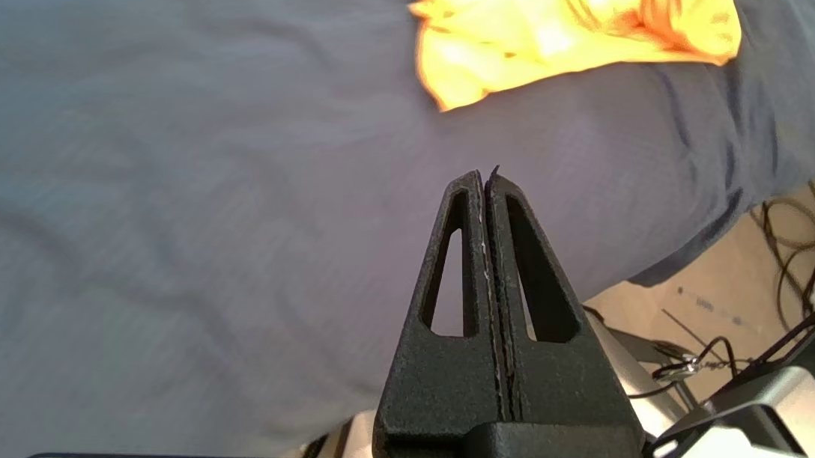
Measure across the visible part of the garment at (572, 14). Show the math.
Physical span ≈ 25.5 cm
Edge pixels: (419, 24), (734, 5)
Span in the image = √((734 - 419)² + (24 - 5)²) = 316 px
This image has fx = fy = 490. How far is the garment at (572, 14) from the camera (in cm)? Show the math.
Depth = focal length × physical span / span in the image = 490 × 25.5 / 316 = 39.5 cm
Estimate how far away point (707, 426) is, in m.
0.40
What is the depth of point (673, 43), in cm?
40.5
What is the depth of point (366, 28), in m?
0.36
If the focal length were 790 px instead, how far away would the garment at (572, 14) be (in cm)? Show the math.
Depth = focal length × physical span / span in the image = 790 × 25.5 / 316 = 63.8 cm
